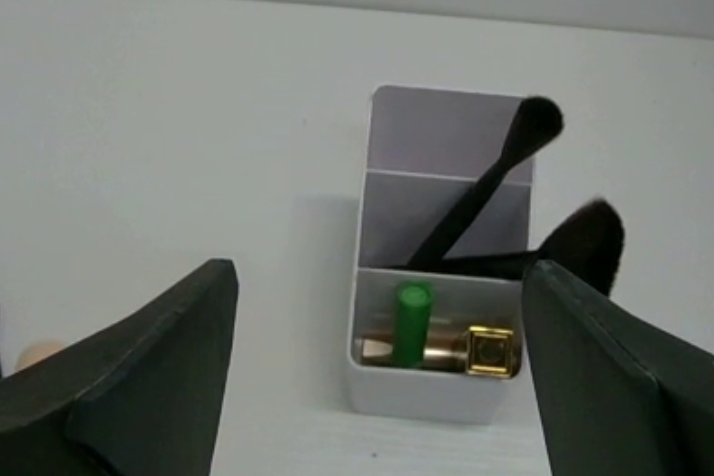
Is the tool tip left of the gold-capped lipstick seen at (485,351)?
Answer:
yes
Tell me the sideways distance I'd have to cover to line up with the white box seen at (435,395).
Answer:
2.8 centimetres to the right
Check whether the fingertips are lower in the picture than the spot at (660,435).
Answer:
no
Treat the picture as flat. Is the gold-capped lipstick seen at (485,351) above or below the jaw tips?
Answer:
below
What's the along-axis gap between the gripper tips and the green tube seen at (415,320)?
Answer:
11.0 centimetres
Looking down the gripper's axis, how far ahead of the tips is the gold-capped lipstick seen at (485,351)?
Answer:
9.1 centimetres
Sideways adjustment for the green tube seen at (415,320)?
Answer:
1.7 centimetres to the right
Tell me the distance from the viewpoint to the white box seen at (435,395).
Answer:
39.3 centimetres
